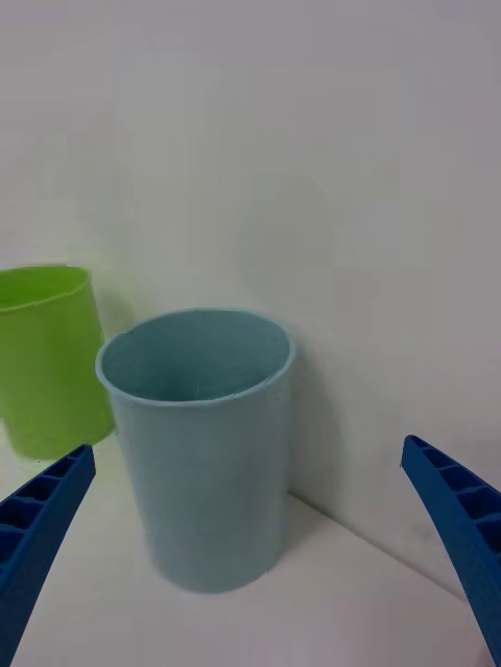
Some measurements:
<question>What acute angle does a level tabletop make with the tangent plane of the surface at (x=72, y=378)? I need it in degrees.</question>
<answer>90</answer>
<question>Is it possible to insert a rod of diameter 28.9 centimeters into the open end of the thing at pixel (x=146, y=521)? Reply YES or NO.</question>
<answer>NO</answer>
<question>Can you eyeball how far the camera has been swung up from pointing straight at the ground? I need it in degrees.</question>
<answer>64</answer>
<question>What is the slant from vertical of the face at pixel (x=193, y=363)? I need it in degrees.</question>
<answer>3</answer>
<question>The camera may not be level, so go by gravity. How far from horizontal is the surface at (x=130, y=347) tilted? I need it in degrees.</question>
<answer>84</answer>
